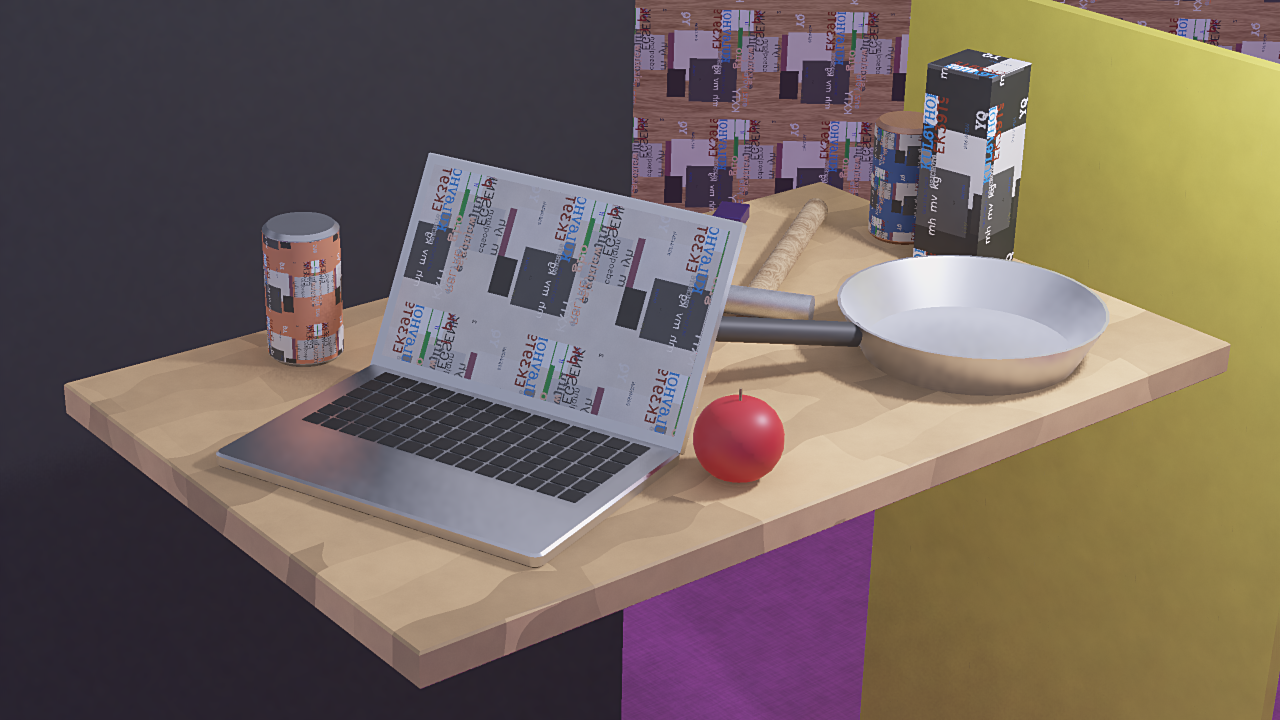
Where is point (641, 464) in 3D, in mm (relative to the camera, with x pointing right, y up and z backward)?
(1, -82, -1712)

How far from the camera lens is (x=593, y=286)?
5.872 ft

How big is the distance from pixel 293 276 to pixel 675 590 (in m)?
1.629

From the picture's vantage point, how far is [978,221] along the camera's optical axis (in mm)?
2081

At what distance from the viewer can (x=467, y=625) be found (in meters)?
1.509

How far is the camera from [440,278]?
6.093 ft

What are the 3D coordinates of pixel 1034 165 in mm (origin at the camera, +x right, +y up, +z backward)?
(415, 205, -2298)

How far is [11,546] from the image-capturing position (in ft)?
7.452

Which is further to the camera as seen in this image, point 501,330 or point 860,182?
point 860,182

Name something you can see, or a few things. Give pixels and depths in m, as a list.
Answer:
- box (971, 155): 2.064 m
- laptop (516, 365): 1.812 m

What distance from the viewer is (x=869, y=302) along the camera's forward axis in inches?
78.81

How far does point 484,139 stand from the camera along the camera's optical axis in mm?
2488

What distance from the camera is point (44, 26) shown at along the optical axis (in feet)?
6.899

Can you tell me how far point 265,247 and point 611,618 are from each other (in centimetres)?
115.0

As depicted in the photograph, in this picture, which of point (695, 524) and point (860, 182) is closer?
point (695, 524)

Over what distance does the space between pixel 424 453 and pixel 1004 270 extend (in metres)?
0.620

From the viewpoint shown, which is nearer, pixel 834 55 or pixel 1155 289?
pixel 1155 289

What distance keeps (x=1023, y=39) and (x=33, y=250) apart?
103.0 cm
